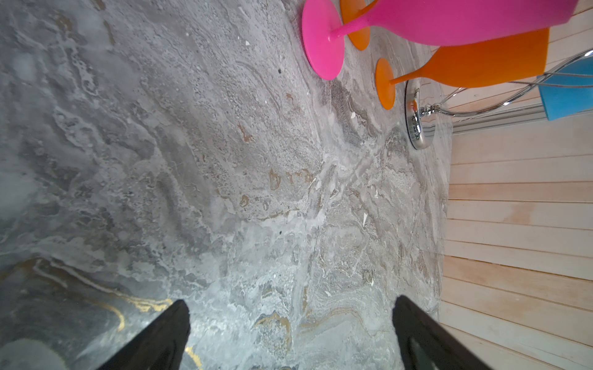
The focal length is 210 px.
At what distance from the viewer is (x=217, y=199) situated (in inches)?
5.69

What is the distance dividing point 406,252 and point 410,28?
367 mm

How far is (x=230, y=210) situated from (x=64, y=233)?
8.3 centimetres

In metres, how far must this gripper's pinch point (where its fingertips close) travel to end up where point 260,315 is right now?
0.091

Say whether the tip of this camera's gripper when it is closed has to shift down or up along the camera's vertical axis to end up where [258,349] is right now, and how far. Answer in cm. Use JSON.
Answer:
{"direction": "down", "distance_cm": 6.9}

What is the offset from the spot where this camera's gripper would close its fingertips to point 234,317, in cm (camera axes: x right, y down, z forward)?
(-4.1, 3.7, 5.9)

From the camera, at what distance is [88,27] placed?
0.100 m

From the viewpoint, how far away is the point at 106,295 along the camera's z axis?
0.343 ft

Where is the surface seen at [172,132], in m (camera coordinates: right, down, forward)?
(-0.071, -0.033, 0.125)

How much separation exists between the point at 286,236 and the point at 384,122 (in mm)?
258

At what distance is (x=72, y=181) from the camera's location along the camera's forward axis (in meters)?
0.097

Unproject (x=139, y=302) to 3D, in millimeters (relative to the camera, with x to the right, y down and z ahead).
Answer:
(-83, 57, 114)

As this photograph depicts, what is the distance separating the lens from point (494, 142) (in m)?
0.712

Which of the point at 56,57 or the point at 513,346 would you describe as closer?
the point at 56,57

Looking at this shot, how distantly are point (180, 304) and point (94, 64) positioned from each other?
0.379ft

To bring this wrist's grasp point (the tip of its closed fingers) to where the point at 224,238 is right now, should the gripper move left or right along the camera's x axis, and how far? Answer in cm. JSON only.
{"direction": "left", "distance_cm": 4.6}

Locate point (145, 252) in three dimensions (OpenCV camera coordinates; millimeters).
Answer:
(-81, 32, 116)

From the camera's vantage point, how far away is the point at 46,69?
0.091 m

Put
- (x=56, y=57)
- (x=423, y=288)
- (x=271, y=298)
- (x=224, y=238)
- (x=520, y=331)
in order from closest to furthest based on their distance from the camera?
(x=56, y=57)
(x=224, y=238)
(x=271, y=298)
(x=423, y=288)
(x=520, y=331)

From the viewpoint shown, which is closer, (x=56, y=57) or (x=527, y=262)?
(x=56, y=57)

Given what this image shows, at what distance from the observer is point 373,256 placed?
1.012 ft

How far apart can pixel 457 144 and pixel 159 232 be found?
3.248 ft

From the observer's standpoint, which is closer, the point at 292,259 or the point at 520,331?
the point at 292,259

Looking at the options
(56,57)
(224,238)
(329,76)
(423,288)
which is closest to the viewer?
(56,57)

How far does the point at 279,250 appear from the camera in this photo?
0.601 feet

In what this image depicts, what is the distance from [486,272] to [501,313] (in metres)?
0.102

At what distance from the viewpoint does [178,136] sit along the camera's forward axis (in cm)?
12.8
